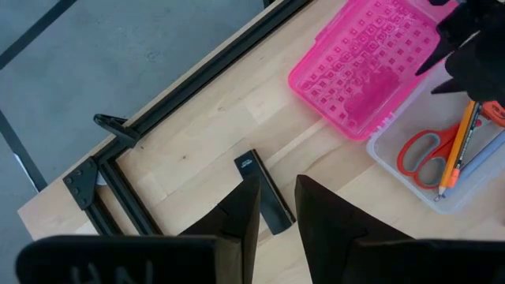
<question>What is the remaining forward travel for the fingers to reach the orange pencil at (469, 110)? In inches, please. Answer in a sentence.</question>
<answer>Ignoring sideways offset, the orange pencil at (469, 110) is ahead of the fingertips along the gripper's axis by 9.2 in.</answer>
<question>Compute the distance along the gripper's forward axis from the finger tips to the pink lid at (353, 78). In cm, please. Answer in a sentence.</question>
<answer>Depth-wise, along the approach, the pink lid at (353, 78) lies in front of the fingers by 28.2 cm.</answer>
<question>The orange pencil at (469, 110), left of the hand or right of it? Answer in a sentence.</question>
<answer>For alignment with the orange pencil at (469, 110), the direction of travel is right.</answer>
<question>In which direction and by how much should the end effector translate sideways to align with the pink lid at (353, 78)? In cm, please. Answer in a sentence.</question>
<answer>Taken left-right from the claw, the pink lid at (353, 78) is located 13.1 cm right.</answer>
